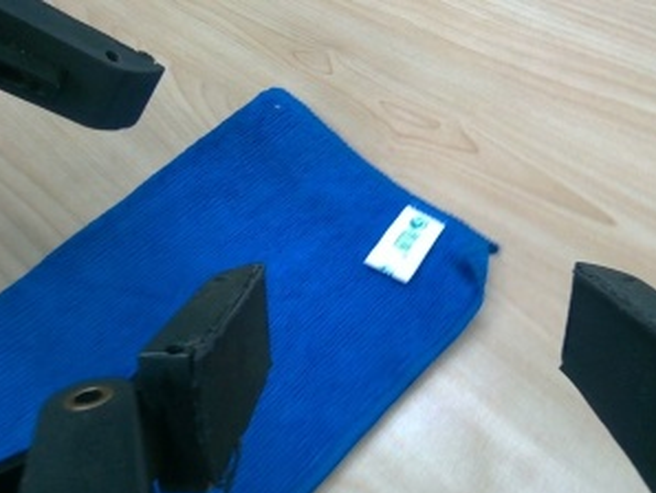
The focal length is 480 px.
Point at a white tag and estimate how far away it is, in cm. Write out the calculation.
Position in the image: (399, 252)
Edge pixels: (386, 231), (423, 256)
Size in pixels = √((423 − 386)² + (256 − 231)²) = 45 px
Actual size ≈ 2.0 cm
Depth = focal length × actual size / size in pixels = 480 × 2.0 / 45 = 21.3 cm
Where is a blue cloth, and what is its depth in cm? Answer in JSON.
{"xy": [269, 196], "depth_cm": 22.6}
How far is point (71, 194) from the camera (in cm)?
24.0
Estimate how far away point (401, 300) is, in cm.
19.5
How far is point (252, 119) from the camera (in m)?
0.24
